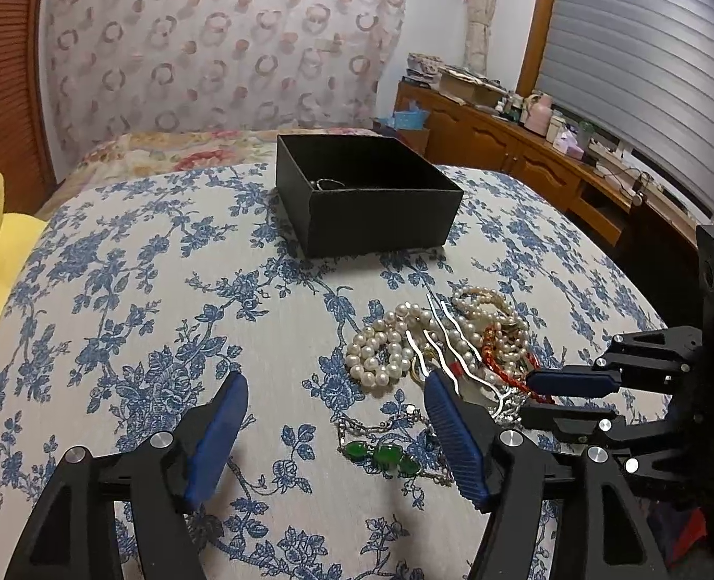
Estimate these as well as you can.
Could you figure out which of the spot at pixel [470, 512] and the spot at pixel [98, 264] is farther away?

The spot at pixel [98, 264]

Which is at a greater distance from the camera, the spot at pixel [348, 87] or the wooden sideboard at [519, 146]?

The spot at pixel [348, 87]

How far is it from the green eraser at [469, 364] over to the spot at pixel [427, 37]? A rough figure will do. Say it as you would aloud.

Not in the image

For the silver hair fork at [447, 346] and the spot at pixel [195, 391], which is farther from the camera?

The silver hair fork at [447, 346]

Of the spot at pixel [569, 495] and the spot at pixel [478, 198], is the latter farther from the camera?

Yes

